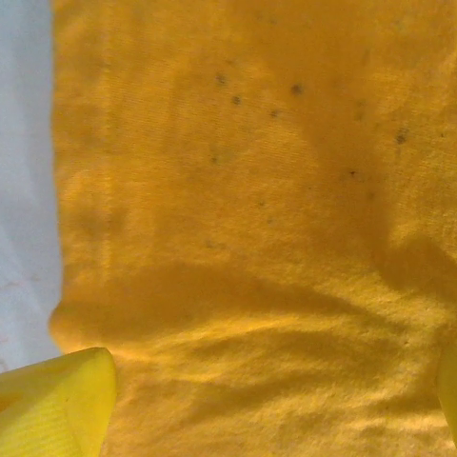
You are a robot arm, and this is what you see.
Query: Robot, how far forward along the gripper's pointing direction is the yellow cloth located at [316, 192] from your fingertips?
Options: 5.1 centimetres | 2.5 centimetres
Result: 2.5 centimetres
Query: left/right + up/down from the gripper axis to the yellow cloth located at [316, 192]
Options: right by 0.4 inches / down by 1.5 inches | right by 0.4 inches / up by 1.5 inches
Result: right by 0.4 inches / up by 1.5 inches
